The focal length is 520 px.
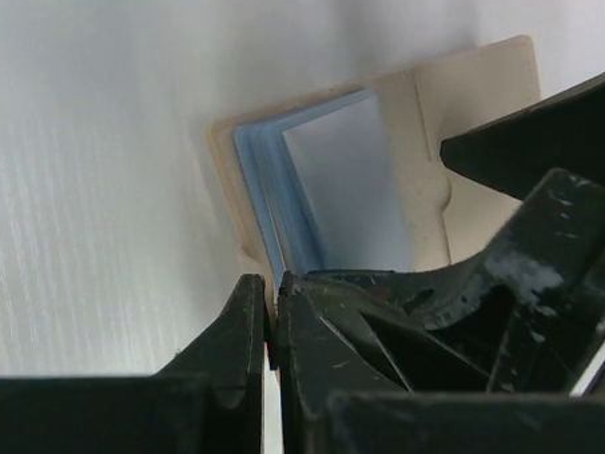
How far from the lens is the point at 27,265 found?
170 mm

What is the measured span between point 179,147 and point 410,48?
0.366 ft

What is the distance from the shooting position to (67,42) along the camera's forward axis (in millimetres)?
169

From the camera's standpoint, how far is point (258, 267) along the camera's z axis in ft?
0.64

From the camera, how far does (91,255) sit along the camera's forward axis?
179 millimetres

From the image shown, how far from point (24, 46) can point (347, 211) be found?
12.2 centimetres

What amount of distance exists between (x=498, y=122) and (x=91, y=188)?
0.484 feet

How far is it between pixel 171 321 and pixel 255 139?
7.5cm

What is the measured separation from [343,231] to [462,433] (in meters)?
0.15

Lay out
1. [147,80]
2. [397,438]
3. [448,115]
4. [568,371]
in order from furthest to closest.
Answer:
1. [448,115]
2. [147,80]
3. [568,371]
4. [397,438]

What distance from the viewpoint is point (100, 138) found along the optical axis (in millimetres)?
176

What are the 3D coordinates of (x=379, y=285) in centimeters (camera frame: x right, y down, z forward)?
(2.0, 1.5, 13.6)

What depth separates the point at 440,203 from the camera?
0.23 metres

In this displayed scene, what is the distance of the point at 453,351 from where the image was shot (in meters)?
0.10

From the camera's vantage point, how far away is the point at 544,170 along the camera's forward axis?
0.624ft

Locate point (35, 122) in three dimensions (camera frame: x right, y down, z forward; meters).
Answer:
(-0.089, -0.035, 0.167)

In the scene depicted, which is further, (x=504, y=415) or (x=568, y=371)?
(x=568, y=371)

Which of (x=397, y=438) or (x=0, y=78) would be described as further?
(x=0, y=78)

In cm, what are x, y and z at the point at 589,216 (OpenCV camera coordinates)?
(3.9, -0.1, 7.3)

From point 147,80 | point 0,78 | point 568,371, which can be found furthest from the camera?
point 147,80

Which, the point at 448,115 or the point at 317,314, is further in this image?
the point at 448,115

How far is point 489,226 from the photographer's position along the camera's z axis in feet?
0.82

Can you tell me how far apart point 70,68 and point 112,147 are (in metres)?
0.03
